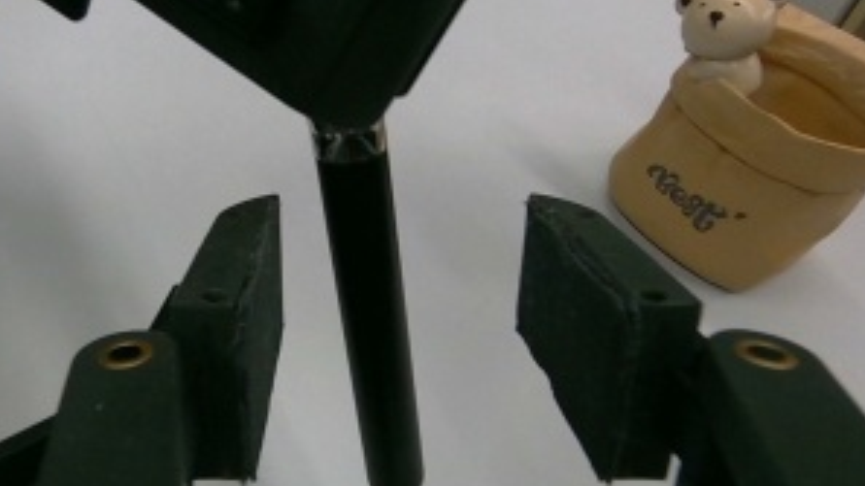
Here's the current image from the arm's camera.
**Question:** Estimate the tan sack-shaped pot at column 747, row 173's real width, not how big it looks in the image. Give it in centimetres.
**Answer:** 9.7

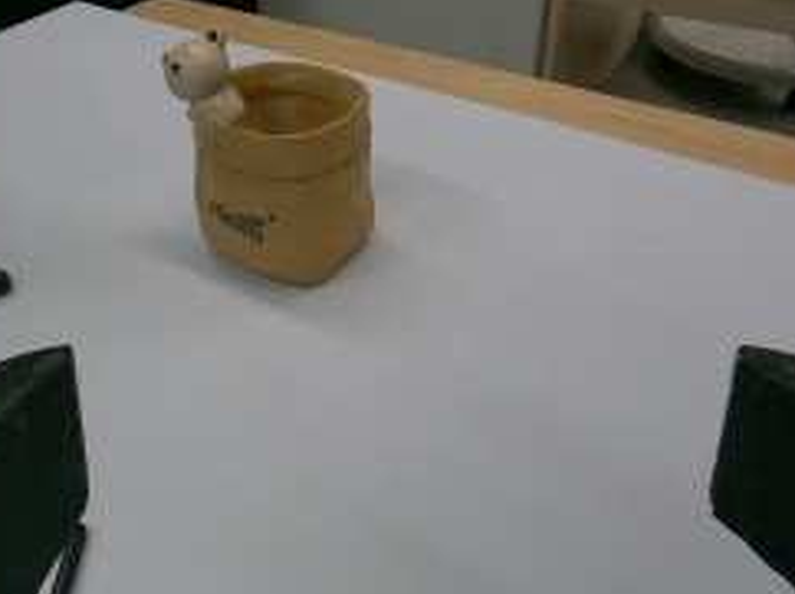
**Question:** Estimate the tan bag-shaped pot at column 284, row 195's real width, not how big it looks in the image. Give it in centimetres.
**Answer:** 7.3

